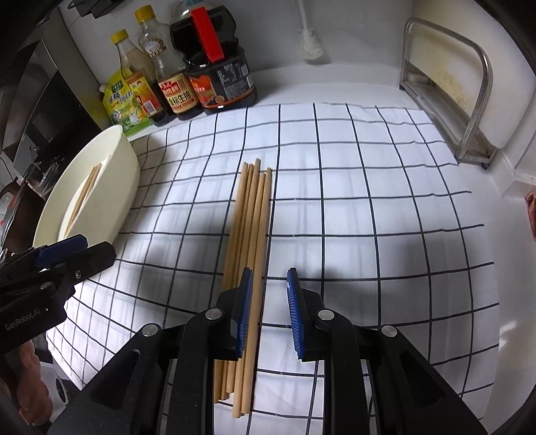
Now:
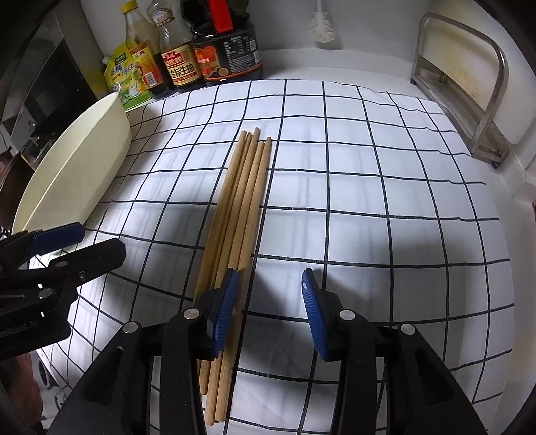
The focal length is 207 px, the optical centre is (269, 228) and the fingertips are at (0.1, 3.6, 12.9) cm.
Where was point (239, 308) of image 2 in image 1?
[255, 320]
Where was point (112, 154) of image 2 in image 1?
[126, 186]
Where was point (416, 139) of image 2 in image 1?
[403, 155]
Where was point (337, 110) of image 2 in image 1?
[329, 134]
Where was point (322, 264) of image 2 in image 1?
[320, 281]
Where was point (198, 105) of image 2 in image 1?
[200, 135]
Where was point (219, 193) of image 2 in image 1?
[230, 224]
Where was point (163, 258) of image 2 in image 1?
[187, 284]
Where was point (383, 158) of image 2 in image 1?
[372, 180]
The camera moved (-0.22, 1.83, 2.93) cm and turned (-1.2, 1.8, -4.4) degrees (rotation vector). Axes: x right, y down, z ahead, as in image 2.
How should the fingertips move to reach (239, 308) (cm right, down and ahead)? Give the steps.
Same point in image 1: (255, 320)
Lens distortion: small
With the camera's turn undone = (255, 320) rotated by (1.2, -1.8, 4.4) degrees = (242, 314)
Disparity in y = 314 - 308 = 6 px, too small to triangulate
Estimated depth ≈ 12.3 cm
Right of the camera ≈ -1.9 cm
Down from the camera ≈ 5.0 cm
From the fingertips = (right, down, depth) - fingertips = (-1.9, 5.0, 12.3) - (0.1, 3.6, 12.9) = (-2.0, 1.4, -0.6) cm
Between the fingers? maybe
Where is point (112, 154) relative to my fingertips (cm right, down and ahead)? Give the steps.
Same point in image 1: (126, 186)
Lens distortion: too large to triangulate
Estimated depth ≈ 18.3 cm
Right of the camera ≈ -18.8 cm
Down from the camera ≈ -8.9 cm
From the fingertips = (right, down, depth) - fingertips = (-18.8, -8.9, 18.3) - (0.1, 3.6, 12.9) = (-18.9, -12.5, 5.4) cm
Between the fingers? no
